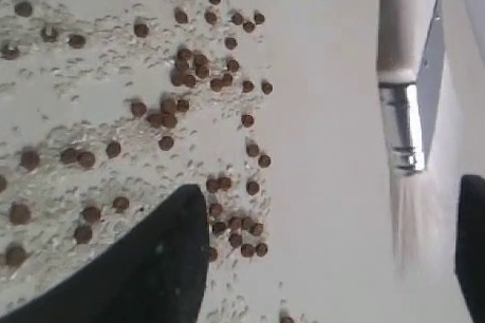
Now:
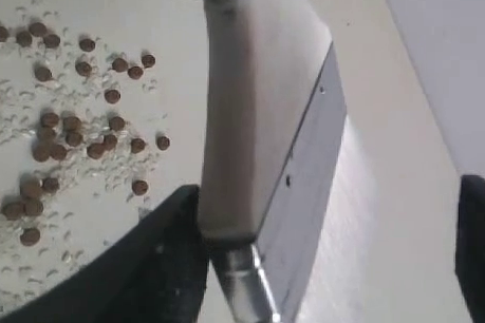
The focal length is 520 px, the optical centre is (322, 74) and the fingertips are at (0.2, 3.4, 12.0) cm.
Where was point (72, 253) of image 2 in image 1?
[195, 163]
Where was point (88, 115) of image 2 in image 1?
[212, 56]
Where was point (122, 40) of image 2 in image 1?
[241, 0]
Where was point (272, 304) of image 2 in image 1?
[412, 135]
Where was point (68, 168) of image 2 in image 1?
[195, 95]
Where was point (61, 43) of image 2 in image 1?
out of view
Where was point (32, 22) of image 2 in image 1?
out of view
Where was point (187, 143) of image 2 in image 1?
[285, 92]
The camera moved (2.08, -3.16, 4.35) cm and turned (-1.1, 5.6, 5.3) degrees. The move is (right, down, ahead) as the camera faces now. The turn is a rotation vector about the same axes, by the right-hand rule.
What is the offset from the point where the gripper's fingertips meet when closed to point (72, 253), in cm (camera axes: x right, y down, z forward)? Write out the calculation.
In image 1: (195, 163)
Lens distortion: small
With the camera's turn undone = (195, 163) rotated by (1.1, -5.6, -5.3) degrees = (149, 169)
Shift in y = 169 - 253 = -84 px
Pixels from centre = 169 - 74 = 95 px
Depth = (focal length * move down - pixels from centre * move ahead) / shift = (520 * (-3.16) - 95 * 4.35) / (-84) = (-1643.2 - 413.25) / (-84) = -2056.45 / (-84) = 24.5 cm
Right of the camera: about -11.6 cm
Down from the camera: about 8.3 cm
From the fingertips = (right, down, depth) - fingertips = (-11.6, 8.3, 24.5) - (0.2, 3.4, 12.0) = (-11.8, 4.9, 12.5) cm
Is that point where the fingertips would close? no
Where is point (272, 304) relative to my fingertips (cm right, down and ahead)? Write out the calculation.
In image 1: (412, 135)
Lens distortion: small
With the camera's turn undone = (412, 135) rotated by (1.1, -5.6, -5.3) degrees = (365, 118)
Shift in y = 118 - 304 = -186 px
Pixels from centre = 118 - 74 = 44 px
Depth = (focal length * move down - pixels from centre * move ahead) / shift = (520 * (-3.16) - 44 * 4.35) / (-186) = (-1643.2 - 191.4) / (-186) = -1834.6 / (-186) = 9.9 cm
Right of the camera = (x - centre x) * depth / focal length = (272 - 322) * 9.9 / 520 = -1.0 cm
Down from the camera = (y - centre y) * depth / focal length = (304 - 74) * 9.9 / 520 = 4.4 cm
From the fingertips = (right, down, depth) - fingertips = (-1.0, 4.4, 9.9) - (0.2, 3.4, 12.0) = (-1.2, 1.0, -2.1) cm
Is that point where the fingertips would close? yes
